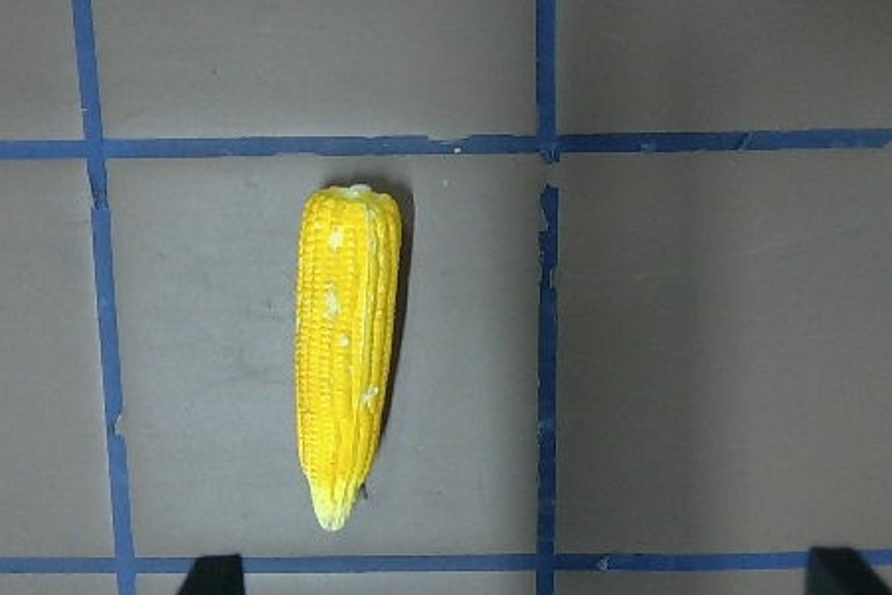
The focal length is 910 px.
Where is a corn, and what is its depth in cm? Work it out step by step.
Pixel: (351, 226)
Edge pixels: (337, 528), (352, 187)
Apparent size = sqrt((352 - 337)^2 + (528 - 187)^2) = 341 px
True size ≈ 18.3 cm
Depth = focal length * true size / apparent size = 910 * 18.3 / 341 = 48.8 cm
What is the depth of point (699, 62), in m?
0.474
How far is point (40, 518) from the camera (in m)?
0.521
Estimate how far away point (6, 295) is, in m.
0.498
